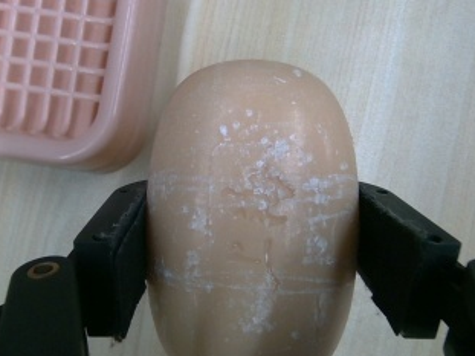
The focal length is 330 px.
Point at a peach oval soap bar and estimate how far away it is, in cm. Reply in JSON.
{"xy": [252, 181], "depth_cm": 7.4}
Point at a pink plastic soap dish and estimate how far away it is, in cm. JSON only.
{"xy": [25, 72], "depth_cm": 12.4}
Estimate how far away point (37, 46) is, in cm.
12.5
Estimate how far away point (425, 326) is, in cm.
7.0
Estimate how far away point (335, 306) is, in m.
0.079
